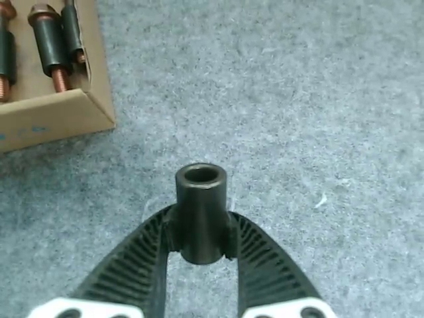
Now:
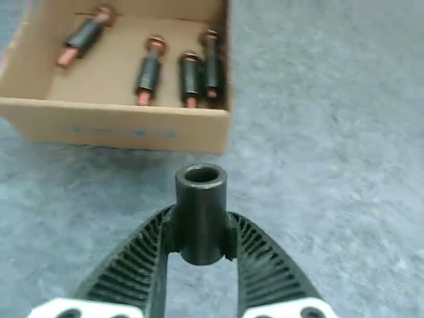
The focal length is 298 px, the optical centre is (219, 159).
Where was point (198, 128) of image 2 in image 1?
[59, 115]
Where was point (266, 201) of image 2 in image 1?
[174, 170]
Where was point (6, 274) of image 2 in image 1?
out of view
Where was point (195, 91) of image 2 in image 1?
[57, 61]
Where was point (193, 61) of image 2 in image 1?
[47, 19]
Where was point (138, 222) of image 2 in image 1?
[36, 233]
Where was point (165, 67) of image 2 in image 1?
[21, 35]
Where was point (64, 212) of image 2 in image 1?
out of view
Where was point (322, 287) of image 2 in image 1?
hidden
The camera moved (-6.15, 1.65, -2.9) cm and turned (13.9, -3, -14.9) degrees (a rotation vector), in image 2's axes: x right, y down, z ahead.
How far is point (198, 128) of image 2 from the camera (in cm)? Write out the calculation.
In image 1: (59, 115)
Lens distortion: small
With the camera's turn undone = (59, 115) rotated by (-13.9, 3, 14.9) degrees = (88, 151)
Shift in x = 88 - 198 = -110 px
Pixels from centre = 88 - 219 = -131 px
Depth = (focal length · move right - pixels from centre · move ahead) / shift = (298 · (-6.15) - (-131) · (-2.9)) / (-110) = (-1832.7 - 379.9) / (-110) = -2212.6 / (-110) = 20.1 cm
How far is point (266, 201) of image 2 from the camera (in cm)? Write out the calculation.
In image 1: (174, 170)
Lens distortion: small
With the camera's turn undone = (174, 170) rotated by (-13.9, 3, 14.9) degrees = (178, 233)
Shift in x = 178 - 266 = -88 px
Pixels from centre = 178 - 219 = -41 px
Depth = (focal length · move right - pixels from centre · move ahead) / shift = (298 · (-6.15) - (-41) · (-2.9)) / (-88) = (-1832.7 - 118.9) / (-88) = -1951.6 / (-88) = 22.2 cm
